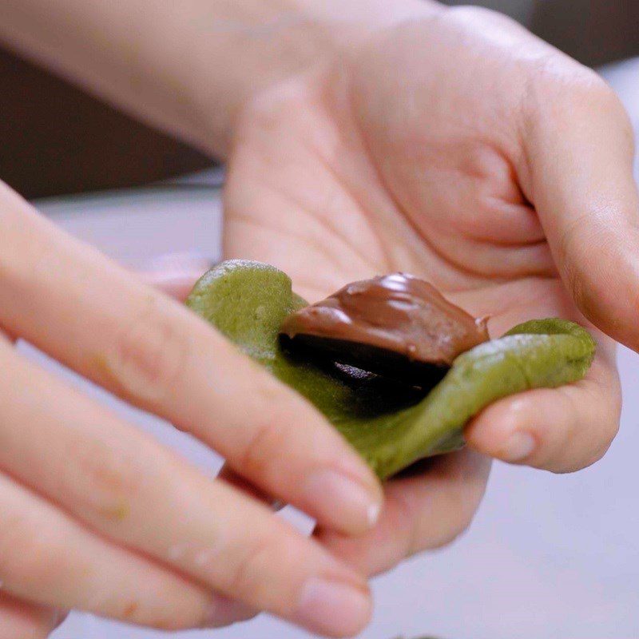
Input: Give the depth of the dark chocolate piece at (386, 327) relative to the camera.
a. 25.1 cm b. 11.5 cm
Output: a. 25.1 cm
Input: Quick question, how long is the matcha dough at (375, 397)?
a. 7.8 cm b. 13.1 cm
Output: a. 7.8 cm
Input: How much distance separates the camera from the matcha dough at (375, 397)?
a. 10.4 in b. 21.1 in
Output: a. 10.4 in
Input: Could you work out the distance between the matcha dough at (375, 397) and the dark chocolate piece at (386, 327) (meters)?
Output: 0.020 m
